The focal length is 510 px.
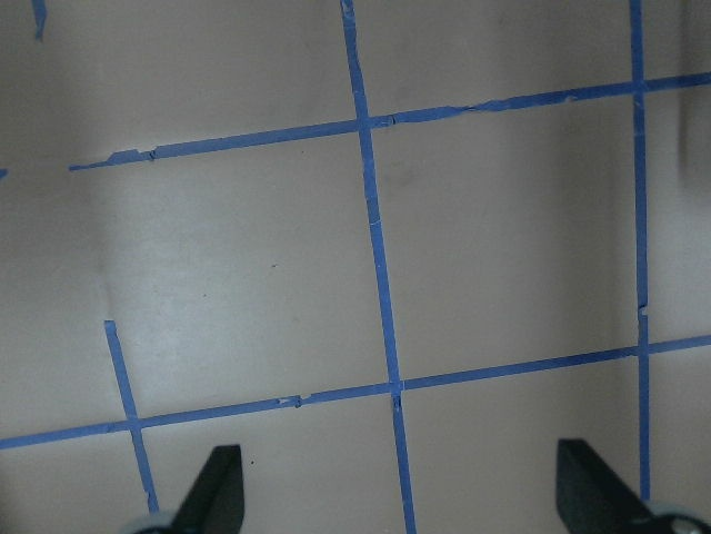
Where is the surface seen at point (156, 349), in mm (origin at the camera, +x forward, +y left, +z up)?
(467, 187, -78)

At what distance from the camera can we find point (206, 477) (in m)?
0.125

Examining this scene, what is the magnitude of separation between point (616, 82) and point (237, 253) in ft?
1.181

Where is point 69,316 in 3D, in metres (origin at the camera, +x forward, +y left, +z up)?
(0.457, 0.261, -0.047)

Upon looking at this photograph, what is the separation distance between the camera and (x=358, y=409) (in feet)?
1.604

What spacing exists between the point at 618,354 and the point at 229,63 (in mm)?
439

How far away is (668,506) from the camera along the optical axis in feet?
1.734

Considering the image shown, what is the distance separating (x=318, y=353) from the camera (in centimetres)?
47.6

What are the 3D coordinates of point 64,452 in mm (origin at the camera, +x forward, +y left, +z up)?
(482, 280, -178)

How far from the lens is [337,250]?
458 mm

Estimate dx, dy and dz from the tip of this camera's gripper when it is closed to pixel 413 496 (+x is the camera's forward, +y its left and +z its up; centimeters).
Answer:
(35.1, -4.1, -17.2)

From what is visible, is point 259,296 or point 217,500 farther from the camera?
point 259,296

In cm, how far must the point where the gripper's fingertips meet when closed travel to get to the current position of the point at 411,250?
31.2

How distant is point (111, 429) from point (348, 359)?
231 millimetres

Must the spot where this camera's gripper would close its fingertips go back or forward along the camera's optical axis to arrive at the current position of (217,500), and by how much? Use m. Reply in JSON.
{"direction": "back", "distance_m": 0.040}

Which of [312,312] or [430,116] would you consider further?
[312,312]

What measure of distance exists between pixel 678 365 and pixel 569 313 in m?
0.126

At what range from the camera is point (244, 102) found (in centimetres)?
42.9

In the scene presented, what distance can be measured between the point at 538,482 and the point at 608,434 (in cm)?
8.4

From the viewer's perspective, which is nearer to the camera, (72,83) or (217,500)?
(217,500)

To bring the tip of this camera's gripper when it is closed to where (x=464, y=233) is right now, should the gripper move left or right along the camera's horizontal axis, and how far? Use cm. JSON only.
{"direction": "right", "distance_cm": 8.1}

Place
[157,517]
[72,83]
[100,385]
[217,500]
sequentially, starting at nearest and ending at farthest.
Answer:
[217,500]
[72,83]
[100,385]
[157,517]

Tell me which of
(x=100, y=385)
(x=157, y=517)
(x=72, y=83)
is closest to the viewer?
(x=72, y=83)

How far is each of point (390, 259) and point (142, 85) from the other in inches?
10.01

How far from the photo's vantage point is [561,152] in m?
0.450

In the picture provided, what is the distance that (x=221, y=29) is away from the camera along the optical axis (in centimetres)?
41.7

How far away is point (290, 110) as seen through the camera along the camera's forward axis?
0.432 m
